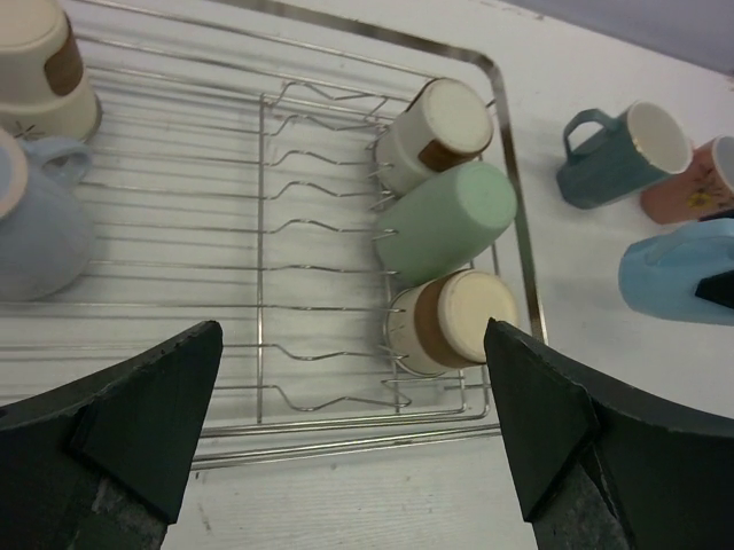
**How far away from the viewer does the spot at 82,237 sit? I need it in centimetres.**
29

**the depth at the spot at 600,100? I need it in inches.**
24

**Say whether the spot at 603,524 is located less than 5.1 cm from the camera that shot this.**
No.

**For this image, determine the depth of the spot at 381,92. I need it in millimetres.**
471

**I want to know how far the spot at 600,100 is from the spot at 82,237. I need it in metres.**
0.63

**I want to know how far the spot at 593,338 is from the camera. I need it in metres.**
0.48

